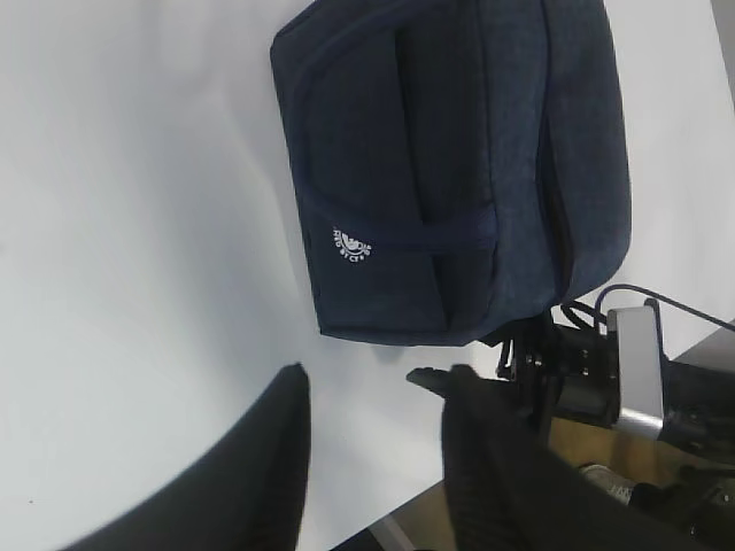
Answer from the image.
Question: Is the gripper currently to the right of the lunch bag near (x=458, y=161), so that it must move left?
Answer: No

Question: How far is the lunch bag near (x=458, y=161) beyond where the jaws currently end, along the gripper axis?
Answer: 0.189 m

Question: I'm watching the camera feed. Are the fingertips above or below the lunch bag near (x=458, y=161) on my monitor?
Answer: Below

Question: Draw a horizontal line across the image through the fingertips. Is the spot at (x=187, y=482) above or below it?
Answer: Below

